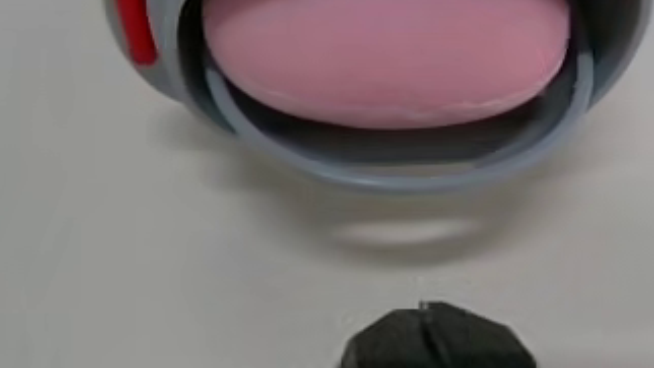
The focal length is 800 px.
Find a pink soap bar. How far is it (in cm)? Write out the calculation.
Location: (386, 37)
Opposite edges: (211, 52), (568, 42)
Apparent size = √((568 - 211)² + (52 - 42)²) = 357 px
Actual size ≈ 4.2 cm
Depth = focal length × actual size / apparent size = 800 × 4.2 / 357 = 9.4 cm
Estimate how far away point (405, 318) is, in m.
0.10
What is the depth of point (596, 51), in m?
0.10
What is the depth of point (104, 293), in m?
0.11
